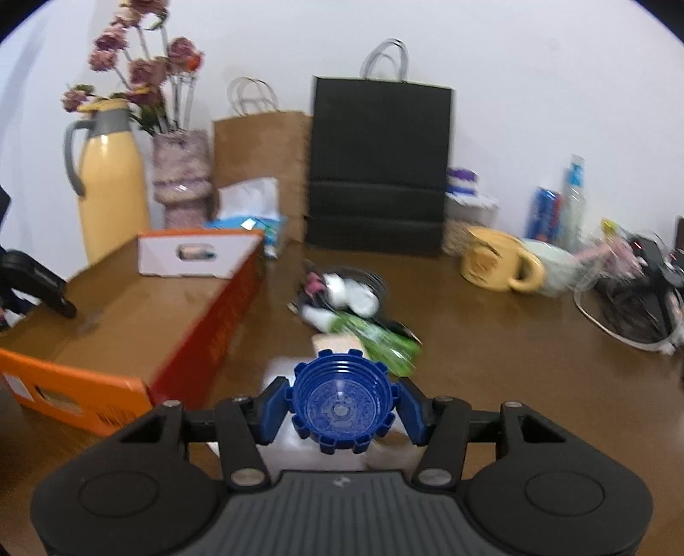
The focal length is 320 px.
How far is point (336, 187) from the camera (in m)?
0.546
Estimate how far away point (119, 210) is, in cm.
41.5
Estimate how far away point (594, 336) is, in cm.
35.6
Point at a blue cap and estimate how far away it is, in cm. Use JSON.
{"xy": [343, 398], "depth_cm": 13.1}
